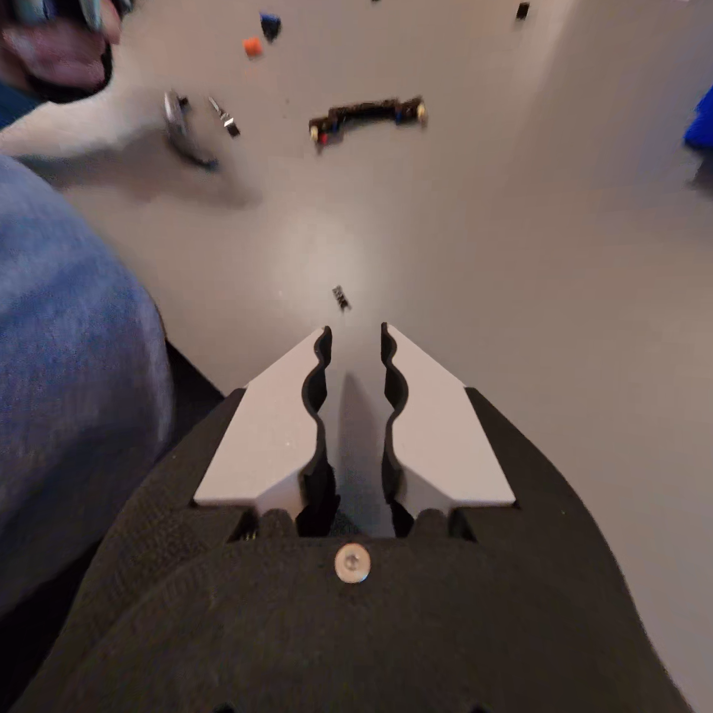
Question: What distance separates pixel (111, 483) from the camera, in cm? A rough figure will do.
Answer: 15 cm

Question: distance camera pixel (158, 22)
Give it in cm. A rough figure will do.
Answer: 33 cm

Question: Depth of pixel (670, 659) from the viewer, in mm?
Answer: 115 mm

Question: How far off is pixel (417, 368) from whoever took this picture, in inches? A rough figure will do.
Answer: 4 in

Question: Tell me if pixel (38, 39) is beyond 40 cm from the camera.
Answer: No

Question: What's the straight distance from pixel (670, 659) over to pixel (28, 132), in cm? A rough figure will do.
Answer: 59 cm

